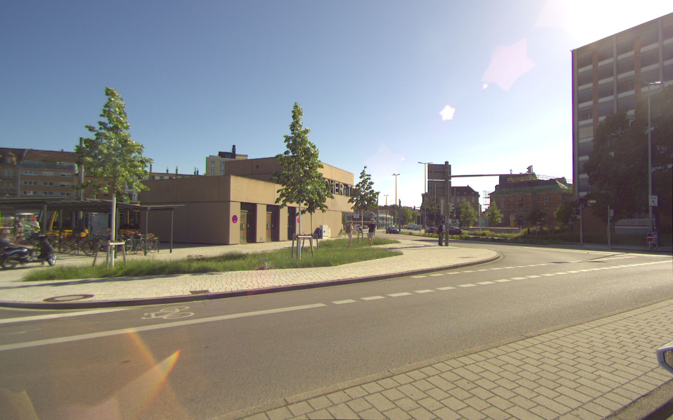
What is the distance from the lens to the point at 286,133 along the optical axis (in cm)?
1379

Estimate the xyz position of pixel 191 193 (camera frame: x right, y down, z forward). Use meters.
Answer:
(-10.46, -1.32, 24.55)

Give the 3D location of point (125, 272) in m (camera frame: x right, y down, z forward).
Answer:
(-6.45, 1.74, 10.43)

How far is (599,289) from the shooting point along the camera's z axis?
7274 millimetres

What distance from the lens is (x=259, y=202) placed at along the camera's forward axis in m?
26.3

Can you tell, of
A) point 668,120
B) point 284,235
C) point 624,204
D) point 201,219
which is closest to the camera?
point 201,219

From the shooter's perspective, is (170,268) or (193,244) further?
(193,244)

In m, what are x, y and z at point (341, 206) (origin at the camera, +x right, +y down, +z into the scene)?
(0.34, -0.70, 40.41)

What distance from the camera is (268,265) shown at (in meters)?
11.7

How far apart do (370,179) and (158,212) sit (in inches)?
637

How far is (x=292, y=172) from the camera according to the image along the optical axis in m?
13.2

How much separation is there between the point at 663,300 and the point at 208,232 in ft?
76.1

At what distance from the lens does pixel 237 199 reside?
24.0 meters

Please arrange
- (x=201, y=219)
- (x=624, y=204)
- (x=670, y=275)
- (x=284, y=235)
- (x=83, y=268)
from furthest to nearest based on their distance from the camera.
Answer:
(x=624, y=204), (x=284, y=235), (x=201, y=219), (x=83, y=268), (x=670, y=275)

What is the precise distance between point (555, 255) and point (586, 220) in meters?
55.9

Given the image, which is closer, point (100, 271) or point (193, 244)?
point (100, 271)

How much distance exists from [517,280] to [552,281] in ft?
2.63

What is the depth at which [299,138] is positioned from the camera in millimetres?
13460

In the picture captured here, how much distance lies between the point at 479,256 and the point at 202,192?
1849 centimetres

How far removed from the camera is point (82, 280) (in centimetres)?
888

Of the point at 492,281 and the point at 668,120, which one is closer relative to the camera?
the point at 492,281

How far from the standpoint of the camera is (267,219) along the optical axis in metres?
27.9

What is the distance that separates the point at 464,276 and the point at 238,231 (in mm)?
18499
